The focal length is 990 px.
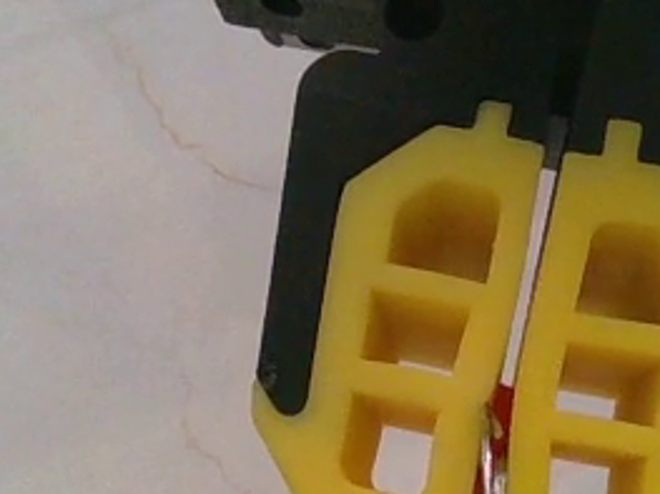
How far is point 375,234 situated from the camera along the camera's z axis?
10.5 cm

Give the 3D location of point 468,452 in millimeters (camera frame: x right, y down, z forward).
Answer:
(15, 22, 104)

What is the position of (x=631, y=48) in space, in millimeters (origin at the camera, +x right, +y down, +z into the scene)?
(31, -20, 98)

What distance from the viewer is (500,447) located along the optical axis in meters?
0.105

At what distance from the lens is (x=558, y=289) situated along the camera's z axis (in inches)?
3.95

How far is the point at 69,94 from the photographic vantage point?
1.538ft

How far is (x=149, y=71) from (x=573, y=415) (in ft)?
1.278

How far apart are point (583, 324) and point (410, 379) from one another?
0.019m

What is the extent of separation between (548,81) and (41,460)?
28.1 cm

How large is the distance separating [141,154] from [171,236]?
0.052 m

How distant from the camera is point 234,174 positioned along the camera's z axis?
40.5cm

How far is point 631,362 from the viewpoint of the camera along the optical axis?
0.101 m

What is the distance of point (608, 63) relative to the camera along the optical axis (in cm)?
9.9

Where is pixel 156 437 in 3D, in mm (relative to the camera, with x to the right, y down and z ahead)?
(-56, 63, 334)

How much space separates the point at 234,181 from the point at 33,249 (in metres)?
0.083

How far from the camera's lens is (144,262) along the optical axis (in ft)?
1.273

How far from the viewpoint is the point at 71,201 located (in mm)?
422

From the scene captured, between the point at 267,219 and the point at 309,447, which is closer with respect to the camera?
the point at 309,447

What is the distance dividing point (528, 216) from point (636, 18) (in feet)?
0.076
